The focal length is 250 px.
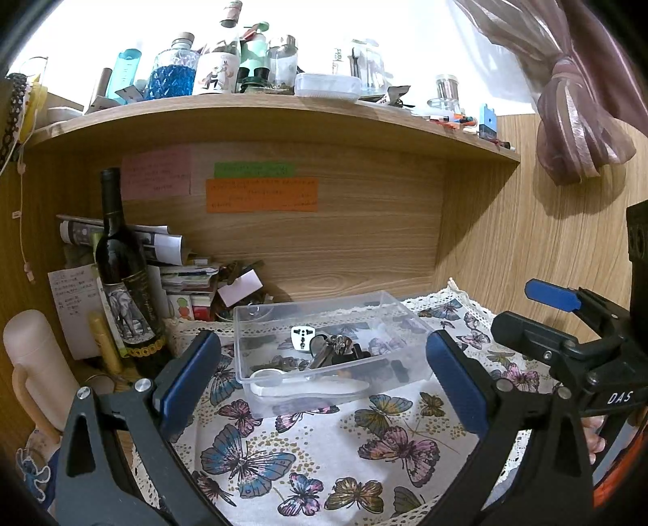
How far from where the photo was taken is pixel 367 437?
223 millimetres

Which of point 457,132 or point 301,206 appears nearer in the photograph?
point 457,132

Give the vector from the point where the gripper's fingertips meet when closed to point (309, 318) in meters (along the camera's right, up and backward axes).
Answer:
(-0.026, -0.066, -0.301)

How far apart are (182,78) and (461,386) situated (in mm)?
343

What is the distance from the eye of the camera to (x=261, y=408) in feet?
0.777

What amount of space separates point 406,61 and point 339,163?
1.112 feet

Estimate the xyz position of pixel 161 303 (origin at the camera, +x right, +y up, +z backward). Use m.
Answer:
(-0.236, -0.061, -0.301)

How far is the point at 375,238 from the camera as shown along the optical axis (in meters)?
0.528

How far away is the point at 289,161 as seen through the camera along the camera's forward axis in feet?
1.393

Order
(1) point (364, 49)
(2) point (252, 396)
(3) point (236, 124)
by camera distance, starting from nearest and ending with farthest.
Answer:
1. (2) point (252, 396)
2. (3) point (236, 124)
3. (1) point (364, 49)

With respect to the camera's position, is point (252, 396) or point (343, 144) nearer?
point (252, 396)

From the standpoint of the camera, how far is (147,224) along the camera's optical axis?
0.373 metres

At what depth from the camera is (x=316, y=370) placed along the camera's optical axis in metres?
0.239

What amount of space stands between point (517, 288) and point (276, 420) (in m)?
0.453

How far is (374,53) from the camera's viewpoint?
35.9cm

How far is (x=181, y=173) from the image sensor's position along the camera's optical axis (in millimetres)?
369

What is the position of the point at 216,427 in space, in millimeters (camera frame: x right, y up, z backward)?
(-123, -189, -215)

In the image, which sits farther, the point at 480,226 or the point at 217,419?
the point at 480,226

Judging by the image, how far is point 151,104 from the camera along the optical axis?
0.158 metres

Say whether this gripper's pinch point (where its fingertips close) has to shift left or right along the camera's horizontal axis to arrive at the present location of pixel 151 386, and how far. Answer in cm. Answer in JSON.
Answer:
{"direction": "left", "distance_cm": 5.8}

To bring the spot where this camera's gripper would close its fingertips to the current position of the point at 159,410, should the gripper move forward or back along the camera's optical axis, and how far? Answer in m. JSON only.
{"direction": "back", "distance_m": 0.076}

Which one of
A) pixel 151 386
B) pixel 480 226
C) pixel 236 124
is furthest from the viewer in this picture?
pixel 480 226

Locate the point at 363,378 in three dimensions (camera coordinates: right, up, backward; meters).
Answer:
(0.045, -0.139, -0.267)

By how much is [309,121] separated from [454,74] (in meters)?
0.482

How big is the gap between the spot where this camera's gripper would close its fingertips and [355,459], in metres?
0.186

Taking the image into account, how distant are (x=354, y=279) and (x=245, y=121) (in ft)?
1.281

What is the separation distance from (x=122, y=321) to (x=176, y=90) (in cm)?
27.9
